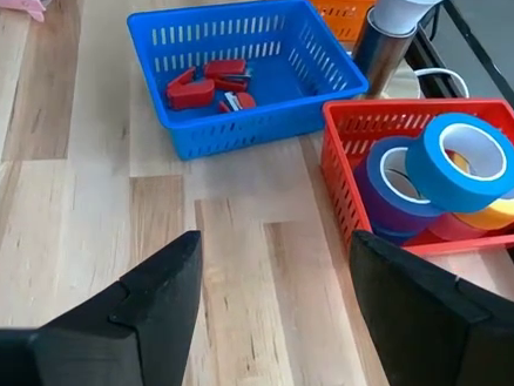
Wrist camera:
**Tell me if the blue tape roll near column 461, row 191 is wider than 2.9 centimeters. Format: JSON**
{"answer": true}

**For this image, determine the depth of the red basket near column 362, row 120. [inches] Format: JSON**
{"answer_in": 10.9}

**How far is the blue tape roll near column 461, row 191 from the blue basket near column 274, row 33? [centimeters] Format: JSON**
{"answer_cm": 20.9}

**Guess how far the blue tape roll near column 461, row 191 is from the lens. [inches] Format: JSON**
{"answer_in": 8.6}

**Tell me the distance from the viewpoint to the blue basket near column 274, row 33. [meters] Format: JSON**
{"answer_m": 0.339}

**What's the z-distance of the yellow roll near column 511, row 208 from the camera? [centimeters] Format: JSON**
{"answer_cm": 24.2}

